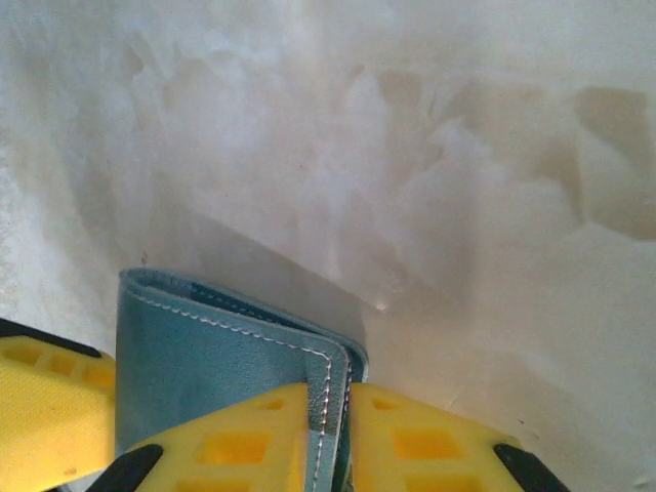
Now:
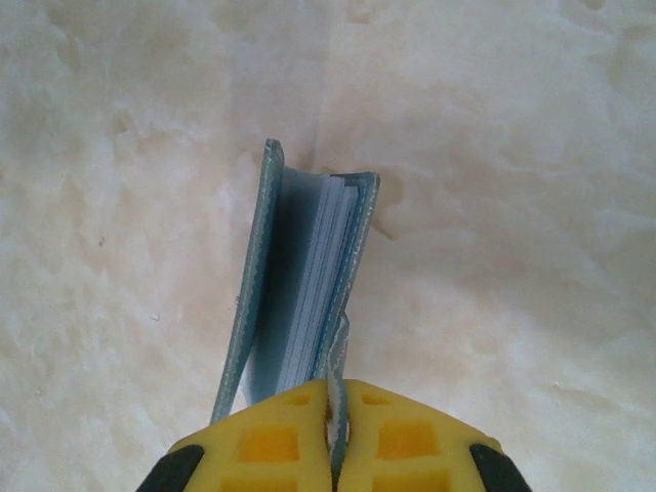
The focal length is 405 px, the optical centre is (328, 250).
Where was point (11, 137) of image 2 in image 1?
[23, 104]
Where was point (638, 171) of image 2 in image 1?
out of view
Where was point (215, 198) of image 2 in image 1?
[306, 185]
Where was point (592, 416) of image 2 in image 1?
out of view
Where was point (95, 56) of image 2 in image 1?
out of view
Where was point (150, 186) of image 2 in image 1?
[192, 165]
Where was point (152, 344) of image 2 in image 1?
hidden
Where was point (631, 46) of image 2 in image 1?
out of view
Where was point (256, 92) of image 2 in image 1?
out of view
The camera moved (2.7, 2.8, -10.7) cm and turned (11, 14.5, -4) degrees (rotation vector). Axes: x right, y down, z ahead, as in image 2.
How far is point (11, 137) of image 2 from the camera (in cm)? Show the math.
In image 1: (23, 104)
Lens distortion: small
Without the rotation = (23, 104) rotated by (-11, -14.5, 4) degrees = (-139, 133)
Parallax in x = -139 - 11 = -150 px
Pixels from centre = -139 - 328 = -467 px
Depth = (focal length · move right - pixels from centre · move ahead) / parallax = (405 · 2.7 - (-467) · (-10.7)) / (-150) = (1093.5 - 4996.9) / (-150) = -3903.4 / (-150) = 26.0 cm
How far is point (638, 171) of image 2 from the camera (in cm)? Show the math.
In image 1: out of view, so can't triangulate
Depth by eye ≈ 13.8 cm
